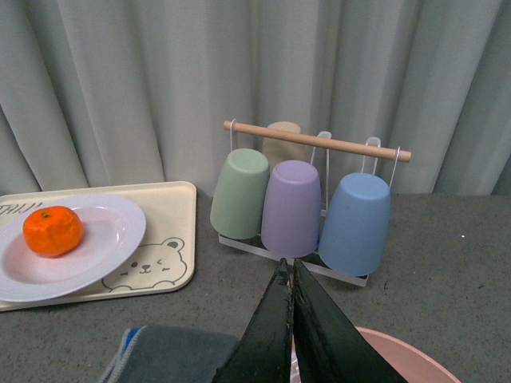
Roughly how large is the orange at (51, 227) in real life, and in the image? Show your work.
Real span ≈ 7.3 cm
Endpoints: (41, 208), (64, 253)
Span in pixels = √((64 - 41)² + (253 - 208)²) = 51 px
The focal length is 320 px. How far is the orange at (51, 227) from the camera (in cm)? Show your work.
Depth = focal length × real span / span in pixels = 320 × 7.3 / 51 = 45.8 cm
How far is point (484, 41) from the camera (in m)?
0.469
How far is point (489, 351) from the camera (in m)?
0.352
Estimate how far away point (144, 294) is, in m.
0.423
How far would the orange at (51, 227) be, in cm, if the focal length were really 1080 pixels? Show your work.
Depth = focal length × real span / span in pixels = 1080 × 7.3 / 51 = 154.6 cm
